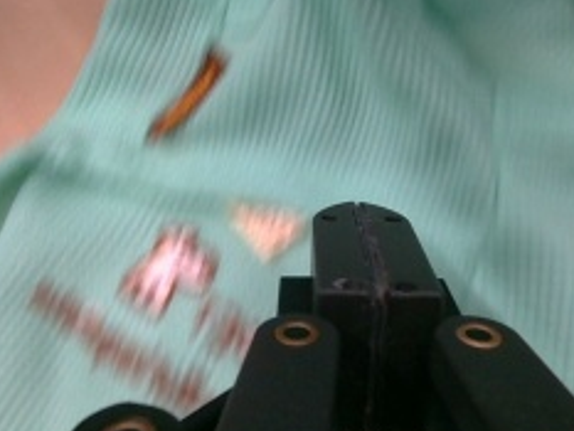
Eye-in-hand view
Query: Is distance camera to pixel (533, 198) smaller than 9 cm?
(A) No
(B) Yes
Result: (A) No
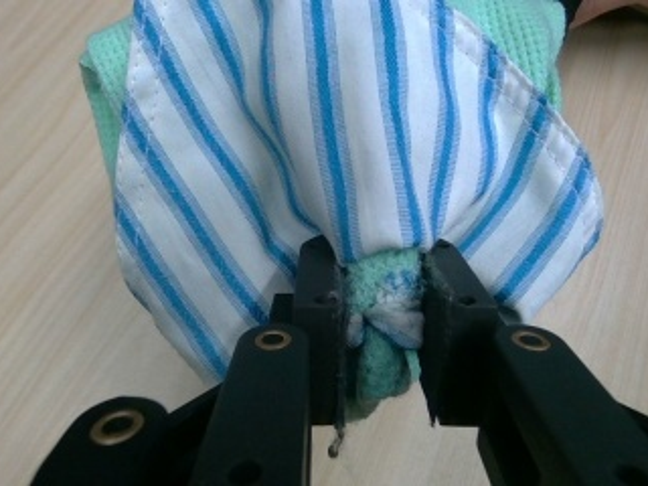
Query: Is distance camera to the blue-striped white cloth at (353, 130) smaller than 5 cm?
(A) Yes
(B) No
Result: (B) No
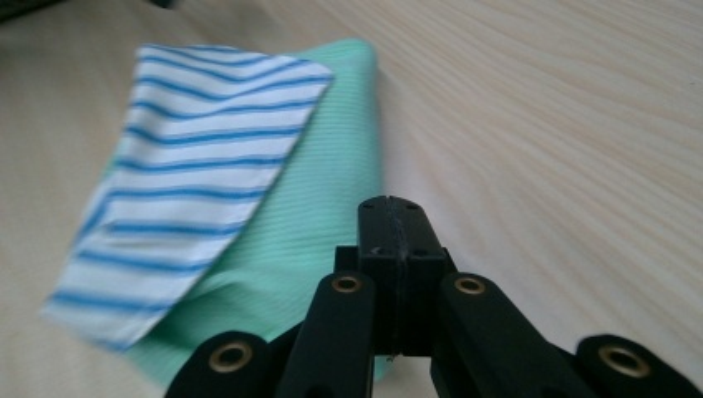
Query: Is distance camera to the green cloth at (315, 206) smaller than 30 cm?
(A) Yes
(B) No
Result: (A) Yes
